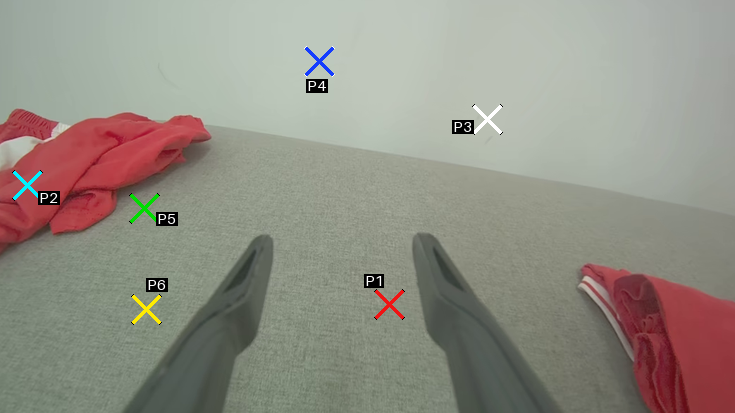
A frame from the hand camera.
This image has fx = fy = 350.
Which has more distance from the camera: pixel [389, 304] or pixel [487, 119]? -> Pixel [487, 119]
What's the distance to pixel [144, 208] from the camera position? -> Roughly 25.7 centimetres
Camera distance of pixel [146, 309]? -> Roughly 18.4 centimetres
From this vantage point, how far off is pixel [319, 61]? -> Roughly 56.6 centimetres
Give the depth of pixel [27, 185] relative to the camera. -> Roughly 22.4 centimetres
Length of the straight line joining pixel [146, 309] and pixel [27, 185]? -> Roughly 14.8 centimetres
